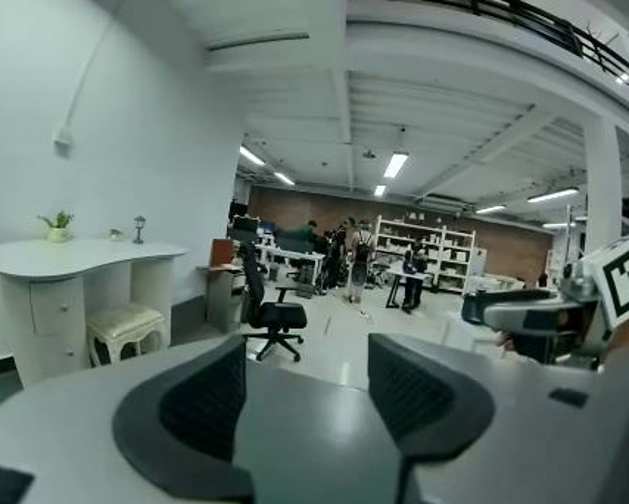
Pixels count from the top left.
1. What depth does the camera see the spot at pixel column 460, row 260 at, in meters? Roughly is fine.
It's 5.42 meters away.
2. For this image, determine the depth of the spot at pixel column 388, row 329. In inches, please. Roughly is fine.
Somewhere near 134 inches.
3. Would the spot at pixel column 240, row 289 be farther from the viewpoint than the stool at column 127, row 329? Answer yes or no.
yes
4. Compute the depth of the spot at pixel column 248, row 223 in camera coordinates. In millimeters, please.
Somewhere near 4823 millimeters.
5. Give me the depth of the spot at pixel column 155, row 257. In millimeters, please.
Roughly 1154 millimeters.
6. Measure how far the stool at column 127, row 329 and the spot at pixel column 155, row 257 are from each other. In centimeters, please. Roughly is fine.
roughly 44 centimeters
